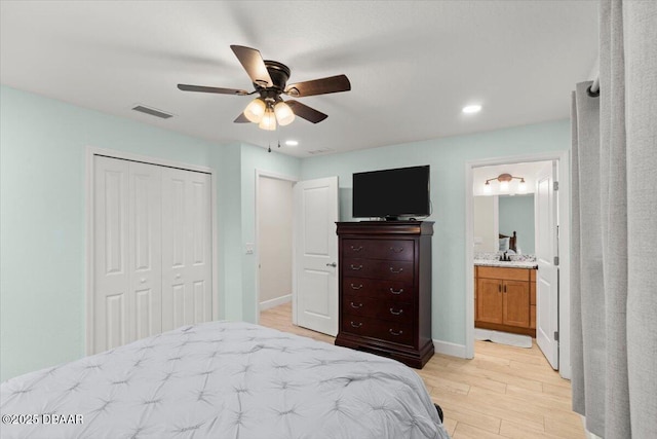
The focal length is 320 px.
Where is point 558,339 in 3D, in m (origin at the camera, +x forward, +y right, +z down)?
(3.16, 2.30, 1.20)

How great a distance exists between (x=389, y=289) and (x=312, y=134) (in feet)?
6.30

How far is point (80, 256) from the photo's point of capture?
2758mm

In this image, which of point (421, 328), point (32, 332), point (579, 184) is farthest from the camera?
point (421, 328)

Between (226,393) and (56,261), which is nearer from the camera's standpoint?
(226,393)

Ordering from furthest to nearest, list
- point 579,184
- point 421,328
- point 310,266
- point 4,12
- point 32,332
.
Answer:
point 310,266, point 421,328, point 32,332, point 4,12, point 579,184

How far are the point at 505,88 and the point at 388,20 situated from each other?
1.31 meters

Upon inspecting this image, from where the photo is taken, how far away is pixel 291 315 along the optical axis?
5285 mm

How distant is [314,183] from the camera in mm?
4418

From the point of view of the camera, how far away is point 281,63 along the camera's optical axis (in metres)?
2.01

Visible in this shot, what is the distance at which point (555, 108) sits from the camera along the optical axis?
9.21ft

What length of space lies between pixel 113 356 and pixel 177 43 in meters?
1.78

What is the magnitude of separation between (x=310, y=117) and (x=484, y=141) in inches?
88.6

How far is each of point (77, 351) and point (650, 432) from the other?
3561 millimetres

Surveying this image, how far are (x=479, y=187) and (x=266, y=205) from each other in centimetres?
363

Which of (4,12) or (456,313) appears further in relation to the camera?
(456,313)

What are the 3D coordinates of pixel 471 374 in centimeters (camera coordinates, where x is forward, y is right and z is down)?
(314, 142, 154)

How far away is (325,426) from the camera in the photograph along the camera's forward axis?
46.1 inches

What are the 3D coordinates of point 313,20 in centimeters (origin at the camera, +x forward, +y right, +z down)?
(162, -8, -102)

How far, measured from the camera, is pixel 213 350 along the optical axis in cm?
182

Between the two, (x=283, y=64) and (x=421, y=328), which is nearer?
(x=283, y=64)

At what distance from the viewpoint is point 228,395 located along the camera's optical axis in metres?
1.35

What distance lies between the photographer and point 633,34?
499 millimetres
